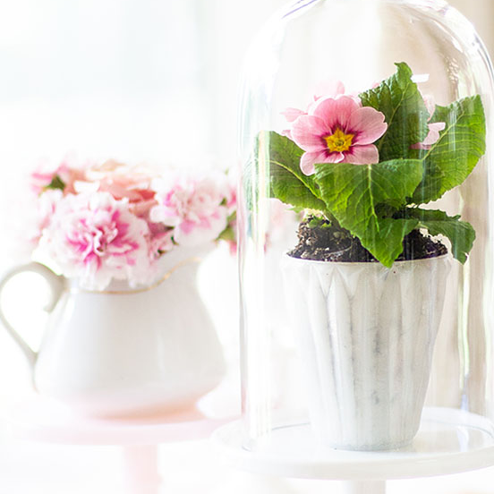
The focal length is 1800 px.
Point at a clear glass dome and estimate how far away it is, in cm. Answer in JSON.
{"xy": [373, 233], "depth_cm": 106.2}
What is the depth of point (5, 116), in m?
1.822
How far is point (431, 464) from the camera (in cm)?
106.9
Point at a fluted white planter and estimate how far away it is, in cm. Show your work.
Position in the image: (366, 345)
Opposite edges: (366, 263), (366, 448)
Span in the image = 448 - 263 = 185 px
True span ≈ 11.3 cm
Distance from the camera = focal length · true span / span in the image = 1800 · 11.3 / 185 = 109.9 cm
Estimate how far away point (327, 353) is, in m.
1.099
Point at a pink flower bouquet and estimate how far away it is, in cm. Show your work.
Position in the image: (124, 218)
Opposite edges: (34, 226), (234, 208)
Span in the image = √((234 - 34)² + (226 - 208)²) = 201 px
True span ≈ 14.9 cm
Distance from the camera = focal length · true span / span in the image = 1800 · 14.9 / 201 = 133.4 cm
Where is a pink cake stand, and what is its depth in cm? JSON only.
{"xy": [134, 463], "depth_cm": 136.7}
